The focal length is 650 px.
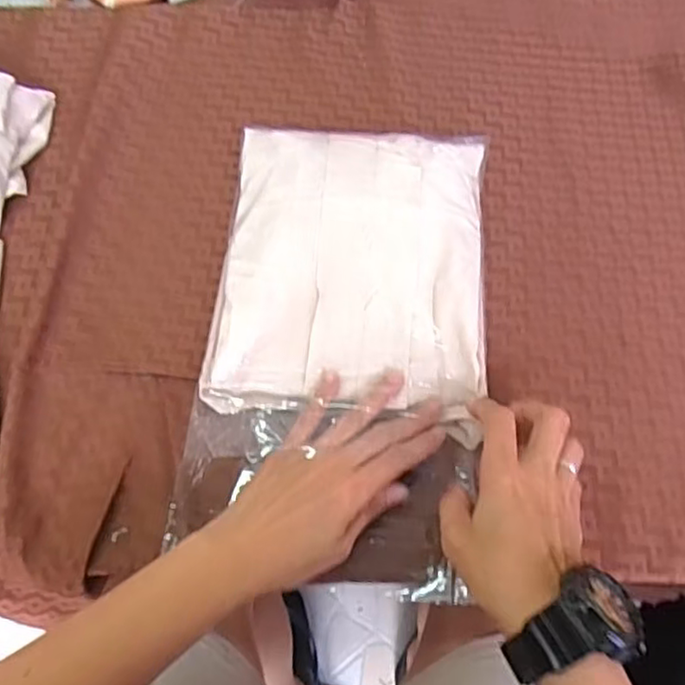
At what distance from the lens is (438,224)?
1.684 ft

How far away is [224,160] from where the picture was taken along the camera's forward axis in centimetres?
57.9

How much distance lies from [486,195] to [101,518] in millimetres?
405

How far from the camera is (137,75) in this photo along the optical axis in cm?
61.1

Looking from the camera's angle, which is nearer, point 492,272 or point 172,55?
point 492,272

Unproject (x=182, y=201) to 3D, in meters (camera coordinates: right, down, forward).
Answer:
(-0.140, -0.123, 0.565)

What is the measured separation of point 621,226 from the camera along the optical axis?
557 mm

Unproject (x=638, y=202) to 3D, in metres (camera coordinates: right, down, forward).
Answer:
(0.261, -0.123, 0.569)

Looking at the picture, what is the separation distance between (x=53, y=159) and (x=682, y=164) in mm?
567

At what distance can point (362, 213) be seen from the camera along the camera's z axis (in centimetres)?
51.5

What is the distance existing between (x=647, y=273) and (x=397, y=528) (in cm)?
29.9

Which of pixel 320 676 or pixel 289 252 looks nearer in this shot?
pixel 289 252

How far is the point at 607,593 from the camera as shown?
0.35 metres

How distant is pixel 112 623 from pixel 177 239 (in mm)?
314

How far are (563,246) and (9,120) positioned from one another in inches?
19.20

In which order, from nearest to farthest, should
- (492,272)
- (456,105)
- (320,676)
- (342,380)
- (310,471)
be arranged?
1. (310,471)
2. (342,380)
3. (492,272)
4. (456,105)
5. (320,676)

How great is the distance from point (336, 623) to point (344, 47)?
81.1 cm

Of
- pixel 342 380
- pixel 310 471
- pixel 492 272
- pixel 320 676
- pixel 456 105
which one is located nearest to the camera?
pixel 310 471

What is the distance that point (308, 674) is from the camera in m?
0.92

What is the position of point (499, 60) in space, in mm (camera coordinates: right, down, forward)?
(154, -276, 634)

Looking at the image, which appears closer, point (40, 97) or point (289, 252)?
point (289, 252)

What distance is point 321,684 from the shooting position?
0.95 metres

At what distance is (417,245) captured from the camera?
0.51 meters
